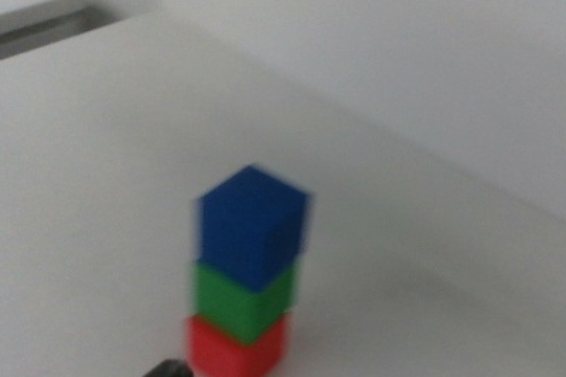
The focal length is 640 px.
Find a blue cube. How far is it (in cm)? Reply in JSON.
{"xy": [255, 206], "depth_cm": 37.9}
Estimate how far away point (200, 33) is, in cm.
85.6
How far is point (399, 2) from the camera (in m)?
0.67
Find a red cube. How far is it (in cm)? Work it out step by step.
Pixel: (234, 362)
Edges: (190, 356), (282, 355)
Apparent size = √((282 − 190)² + (356 − 355)²) = 92 px
True size ≈ 6.6 cm
Distance from the camera = focal length × true size / apparent size = 640 × 6.6 / 92 = 45.9 cm
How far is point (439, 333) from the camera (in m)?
0.52
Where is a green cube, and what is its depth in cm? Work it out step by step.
Pixel: (242, 311)
Edges: (193, 302), (290, 304)
Apparent size = √((290 − 193)² + (304 − 302)²) = 97 px
True size ≈ 6.5 cm
Distance from the camera = focal length × true size / apparent size = 640 × 6.5 / 97 = 42.9 cm
